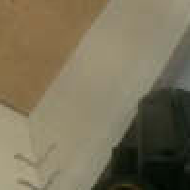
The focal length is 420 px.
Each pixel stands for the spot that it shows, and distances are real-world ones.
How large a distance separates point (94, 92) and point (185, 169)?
4.5cm

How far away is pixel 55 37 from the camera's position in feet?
0.440

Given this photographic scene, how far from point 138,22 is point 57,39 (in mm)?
27

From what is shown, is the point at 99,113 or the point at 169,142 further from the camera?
the point at 99,113

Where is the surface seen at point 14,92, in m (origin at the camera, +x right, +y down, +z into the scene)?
(-0.024, -0.001, 0.130)

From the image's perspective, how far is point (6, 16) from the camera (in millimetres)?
146

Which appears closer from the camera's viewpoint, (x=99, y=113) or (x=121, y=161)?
(x=121, y=161)

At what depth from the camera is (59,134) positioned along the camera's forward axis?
0.370ft

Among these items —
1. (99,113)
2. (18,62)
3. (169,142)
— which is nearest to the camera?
(169,142)

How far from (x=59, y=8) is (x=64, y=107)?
0.129 feet

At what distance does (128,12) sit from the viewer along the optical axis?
0.127 metres

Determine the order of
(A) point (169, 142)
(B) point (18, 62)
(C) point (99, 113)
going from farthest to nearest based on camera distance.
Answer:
(B) point (18, 62)
(C) point (99, 113)
(A) point (169, 142)

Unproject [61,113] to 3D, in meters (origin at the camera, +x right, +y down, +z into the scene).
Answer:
(-0.009, 0.005, 0.117)

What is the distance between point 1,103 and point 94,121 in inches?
1.38

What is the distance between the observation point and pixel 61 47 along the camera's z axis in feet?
0.430

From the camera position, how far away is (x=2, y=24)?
5.70 inches

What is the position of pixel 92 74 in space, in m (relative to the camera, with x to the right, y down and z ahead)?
(-0.001, -0.006, 0.118)

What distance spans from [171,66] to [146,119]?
0.023 metres

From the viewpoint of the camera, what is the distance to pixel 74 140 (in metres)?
0.108

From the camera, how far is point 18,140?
0.116m

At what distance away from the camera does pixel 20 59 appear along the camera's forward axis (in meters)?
0.135

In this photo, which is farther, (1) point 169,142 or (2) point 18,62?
(2) point 18,62
